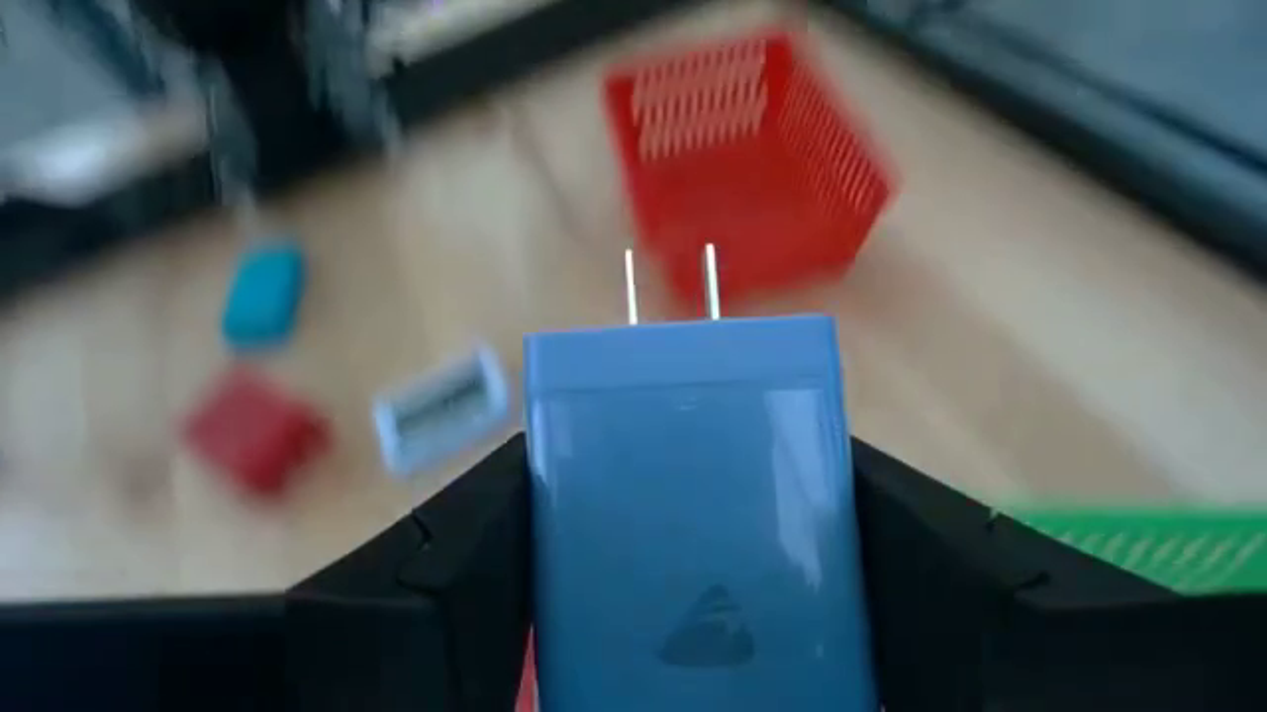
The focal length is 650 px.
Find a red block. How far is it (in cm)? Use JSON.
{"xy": [258, 434], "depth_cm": 29.3}
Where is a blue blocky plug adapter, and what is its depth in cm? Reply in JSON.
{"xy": [701, 604], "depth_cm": 7.9}
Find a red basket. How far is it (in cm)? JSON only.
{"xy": [755, 171], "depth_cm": 37.7}
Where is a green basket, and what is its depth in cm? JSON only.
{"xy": [1194, 550], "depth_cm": 18.2}
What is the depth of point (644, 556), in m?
0.081
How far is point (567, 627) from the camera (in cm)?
7.9
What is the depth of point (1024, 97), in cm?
35.1
